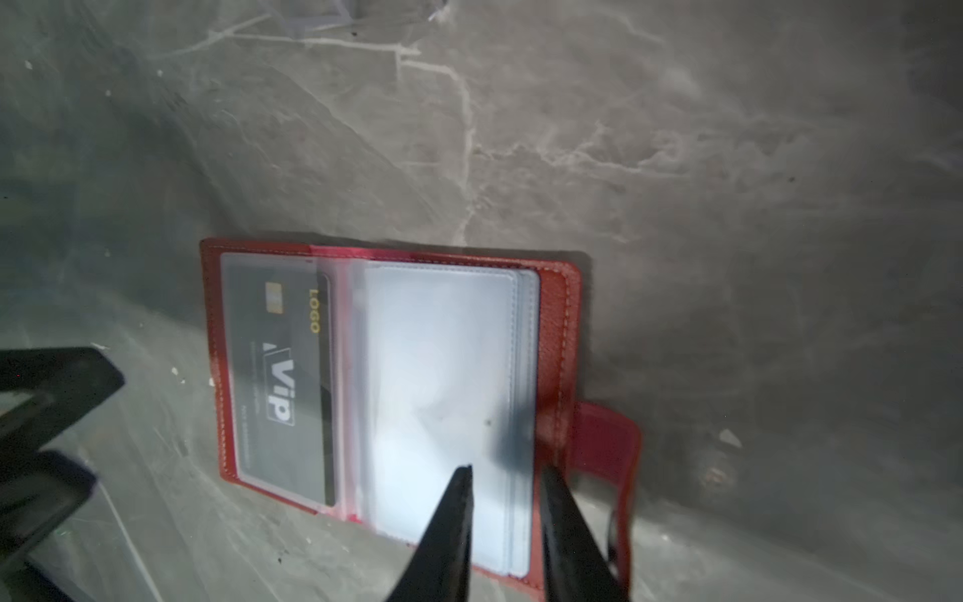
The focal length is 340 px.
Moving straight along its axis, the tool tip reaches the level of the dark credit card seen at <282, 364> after 48 millimetres.
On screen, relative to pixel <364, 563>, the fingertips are higher.
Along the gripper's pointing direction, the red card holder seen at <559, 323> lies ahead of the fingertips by 26 millimetres.
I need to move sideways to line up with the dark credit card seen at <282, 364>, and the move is 86 millimetres to the left.
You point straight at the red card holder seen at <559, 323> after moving 19 millimetres to the right and 33 millimetres up.
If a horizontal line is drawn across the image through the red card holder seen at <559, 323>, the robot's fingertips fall below it.
